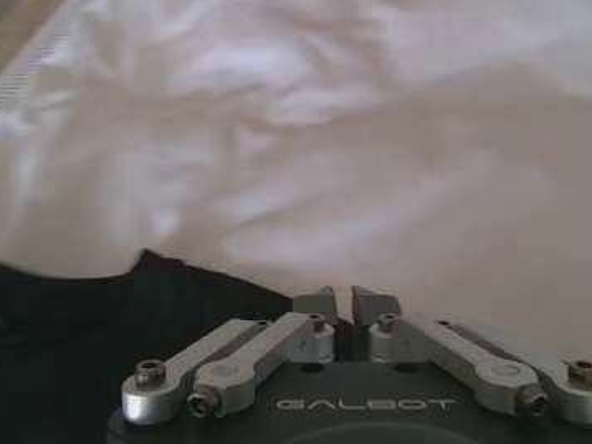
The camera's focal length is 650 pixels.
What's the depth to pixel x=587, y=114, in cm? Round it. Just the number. 34
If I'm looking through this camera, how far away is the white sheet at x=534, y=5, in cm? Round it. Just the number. 40
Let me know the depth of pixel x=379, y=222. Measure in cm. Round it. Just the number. 35
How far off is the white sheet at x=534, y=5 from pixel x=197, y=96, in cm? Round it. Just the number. 25
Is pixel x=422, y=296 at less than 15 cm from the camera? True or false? false
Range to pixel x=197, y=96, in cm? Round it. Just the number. 49
